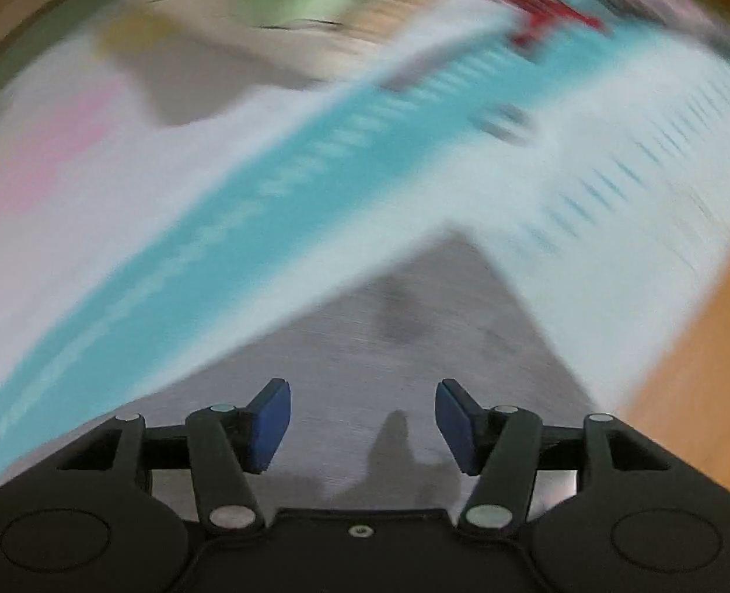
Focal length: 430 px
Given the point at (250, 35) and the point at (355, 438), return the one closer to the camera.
The point at (355, 438).
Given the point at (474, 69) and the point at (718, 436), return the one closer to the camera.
The point at (718, 436).
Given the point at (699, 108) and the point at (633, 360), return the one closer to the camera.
The point at (633, 360).
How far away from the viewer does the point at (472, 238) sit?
It's roughly 276 mm from the lens.
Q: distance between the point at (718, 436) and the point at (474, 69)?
Approximately 341 mm.
